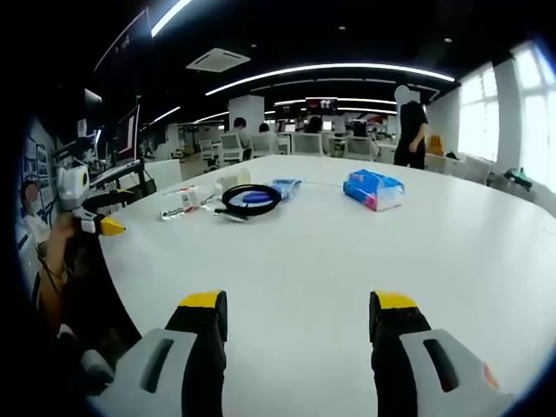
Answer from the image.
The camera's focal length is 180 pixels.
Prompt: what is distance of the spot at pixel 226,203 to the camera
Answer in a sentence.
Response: Seen from the camera, the spot at pixel 226,203 lies at a depth of 359 mm.

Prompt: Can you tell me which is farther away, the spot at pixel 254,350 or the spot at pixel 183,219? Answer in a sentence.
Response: Comparing how far the spot at pixel 254,350 and the spot at pixel 183,219 are from the camera, the farther is the spot at pixel 183,219.

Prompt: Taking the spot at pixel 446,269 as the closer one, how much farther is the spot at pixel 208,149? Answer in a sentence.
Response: The distance from the camera to the spot at pixel 208,149 exceeds that to the spot at pixel 446,269 by 4333 mm.

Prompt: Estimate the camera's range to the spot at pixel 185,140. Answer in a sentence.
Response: The distance from the camera to the spot at pixel 185,140 is 4525 mm.

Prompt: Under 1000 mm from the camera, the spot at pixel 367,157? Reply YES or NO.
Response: NO

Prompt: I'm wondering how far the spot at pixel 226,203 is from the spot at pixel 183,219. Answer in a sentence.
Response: Measured point to point, the spot at pixel 183,219 and the spot at pixel 226,203 are 122 mm apart.

